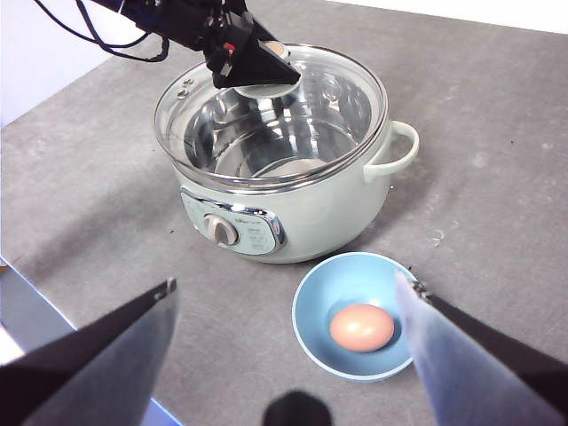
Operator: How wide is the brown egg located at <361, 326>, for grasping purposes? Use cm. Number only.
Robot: 4.2
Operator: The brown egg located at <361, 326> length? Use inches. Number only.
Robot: 2.3
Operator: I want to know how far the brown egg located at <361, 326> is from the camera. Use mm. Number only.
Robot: 364
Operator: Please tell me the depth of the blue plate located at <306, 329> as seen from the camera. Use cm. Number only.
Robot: 36.9
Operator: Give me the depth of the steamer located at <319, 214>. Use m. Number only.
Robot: 0.378
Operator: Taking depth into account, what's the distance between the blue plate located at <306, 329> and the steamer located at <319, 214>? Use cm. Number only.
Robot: 10.8
